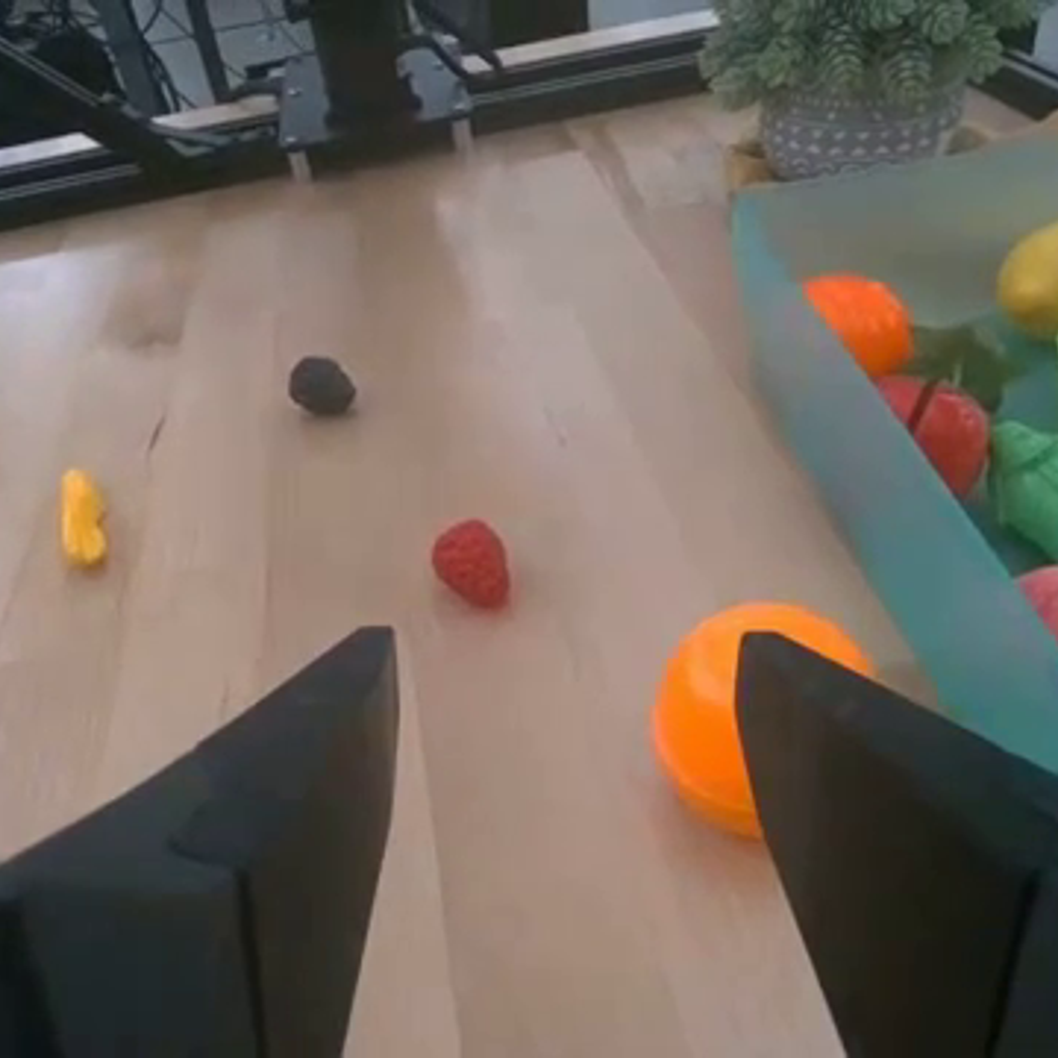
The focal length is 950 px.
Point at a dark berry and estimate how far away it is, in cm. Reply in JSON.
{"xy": [318, 380], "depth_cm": 39.0}
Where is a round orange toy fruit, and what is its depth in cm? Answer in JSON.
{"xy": [859, 307], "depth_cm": 33.9}
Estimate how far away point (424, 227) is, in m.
0.537
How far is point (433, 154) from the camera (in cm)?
62.3
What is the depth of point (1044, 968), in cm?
5.8
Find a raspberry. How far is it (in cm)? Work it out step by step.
Pixel: (468, 548)
Endpoints: (471, 521), (471, 603)
Apparent span = 603 − 521 = 82 px
Actual span ≈ 2.6 cm
Distance from the camera = focal length × actual span ÷ apparent span = 950 × 2.6 ÷ 82 = 30.1 cm
